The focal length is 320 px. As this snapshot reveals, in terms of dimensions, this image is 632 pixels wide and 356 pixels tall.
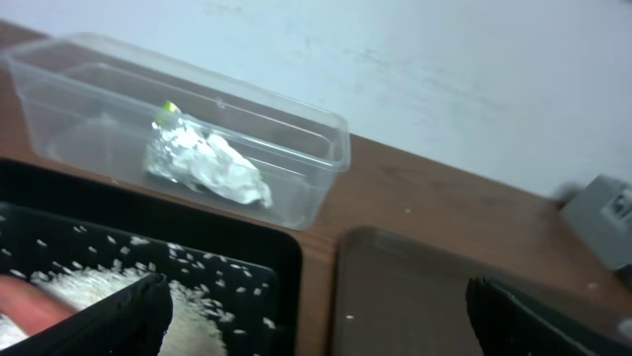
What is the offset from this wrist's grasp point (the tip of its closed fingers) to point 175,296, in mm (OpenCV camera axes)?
(-110, 57, 151)

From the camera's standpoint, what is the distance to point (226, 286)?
0.882ft

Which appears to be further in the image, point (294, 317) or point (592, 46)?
point (592, 46)

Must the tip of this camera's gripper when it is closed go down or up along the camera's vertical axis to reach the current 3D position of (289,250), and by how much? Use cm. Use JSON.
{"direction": "down", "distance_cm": 3.0}

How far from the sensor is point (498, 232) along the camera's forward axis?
49.8 centimetres

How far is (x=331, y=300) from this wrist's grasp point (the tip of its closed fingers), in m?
0.215

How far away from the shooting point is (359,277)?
32.8 cm

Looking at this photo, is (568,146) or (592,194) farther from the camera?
(568,146)

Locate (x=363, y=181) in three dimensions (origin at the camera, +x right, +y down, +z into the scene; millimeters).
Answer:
(70, 4, 494)

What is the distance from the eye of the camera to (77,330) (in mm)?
62

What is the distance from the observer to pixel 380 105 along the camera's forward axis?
607 mm

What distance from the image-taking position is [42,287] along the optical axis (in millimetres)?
221

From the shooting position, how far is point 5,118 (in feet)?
1.169

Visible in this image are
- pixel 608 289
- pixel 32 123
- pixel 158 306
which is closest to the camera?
pixel 158 306

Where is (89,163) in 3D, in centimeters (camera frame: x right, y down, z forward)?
(-23.1, -1.5, 32.0)

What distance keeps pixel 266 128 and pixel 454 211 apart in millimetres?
322

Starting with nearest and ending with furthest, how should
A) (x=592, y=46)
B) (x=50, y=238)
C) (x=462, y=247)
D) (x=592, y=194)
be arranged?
(x=50, y=238) < (x=462, y=247) < (x=592, y=46) < (x=592, y=194)

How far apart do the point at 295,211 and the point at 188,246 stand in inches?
4.36

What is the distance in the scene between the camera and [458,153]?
65.6 centimetres

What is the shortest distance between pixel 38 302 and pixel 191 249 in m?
0.109

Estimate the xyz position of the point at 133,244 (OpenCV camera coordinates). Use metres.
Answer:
(-0.157, 0.056, 0.271)

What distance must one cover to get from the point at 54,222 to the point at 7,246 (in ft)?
0.111

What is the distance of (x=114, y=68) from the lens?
381mm

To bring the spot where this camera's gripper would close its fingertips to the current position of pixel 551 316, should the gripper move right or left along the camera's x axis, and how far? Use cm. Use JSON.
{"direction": "right", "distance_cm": 4.9}

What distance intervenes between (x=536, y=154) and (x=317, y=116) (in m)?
0.517

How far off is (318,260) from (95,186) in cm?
21.1

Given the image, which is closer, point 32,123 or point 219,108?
point 32,123
